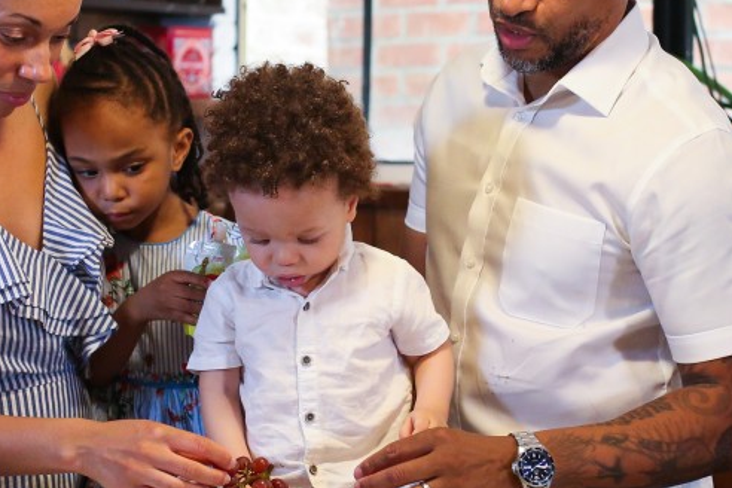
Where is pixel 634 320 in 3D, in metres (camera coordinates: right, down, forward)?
(0.31, 0.09, 1.94)

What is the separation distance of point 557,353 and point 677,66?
1.28 feet

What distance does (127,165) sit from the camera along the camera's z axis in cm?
214

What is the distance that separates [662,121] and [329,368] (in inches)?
18.9

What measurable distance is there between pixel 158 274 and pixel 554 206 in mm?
563

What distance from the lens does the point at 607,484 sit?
181 cm

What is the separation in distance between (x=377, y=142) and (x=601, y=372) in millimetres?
2930

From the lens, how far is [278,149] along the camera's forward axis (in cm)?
184

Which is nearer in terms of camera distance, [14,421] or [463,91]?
[14,421]

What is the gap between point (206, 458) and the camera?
169 centimetres

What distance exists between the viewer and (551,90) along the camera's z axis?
203cm

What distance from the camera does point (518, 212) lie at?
2.01 metres

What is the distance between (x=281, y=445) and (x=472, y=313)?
1.00ft

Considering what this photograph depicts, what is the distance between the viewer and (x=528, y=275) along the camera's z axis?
1985 millimetres

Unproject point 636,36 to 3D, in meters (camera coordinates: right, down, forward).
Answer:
(0.33, -0.25, 2.02)

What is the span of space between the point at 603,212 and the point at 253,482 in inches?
20.9

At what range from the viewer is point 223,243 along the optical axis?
83.7 inches

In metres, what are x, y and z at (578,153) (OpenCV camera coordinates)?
(0.25, -0.11, 1.97)

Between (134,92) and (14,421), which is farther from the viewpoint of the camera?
(134,92)

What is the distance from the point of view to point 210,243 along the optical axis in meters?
2.15
